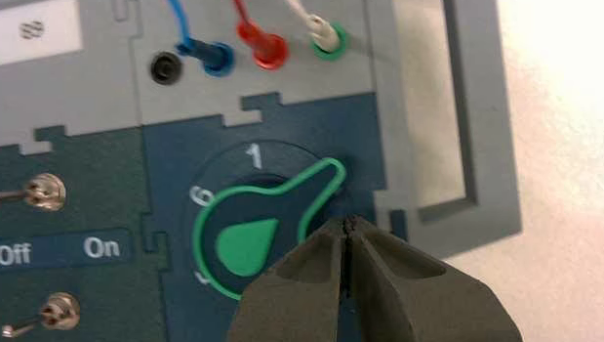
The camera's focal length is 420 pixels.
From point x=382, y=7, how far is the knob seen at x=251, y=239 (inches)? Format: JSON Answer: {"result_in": 3.9}
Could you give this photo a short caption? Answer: Gripper over a panel of switches and plugs
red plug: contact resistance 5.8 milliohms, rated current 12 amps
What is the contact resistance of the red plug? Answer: The red plug's contact resistance is 5.8 milliohms.
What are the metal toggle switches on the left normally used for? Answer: Turning something on or off
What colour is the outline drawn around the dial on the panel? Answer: The outline around the dial is green.
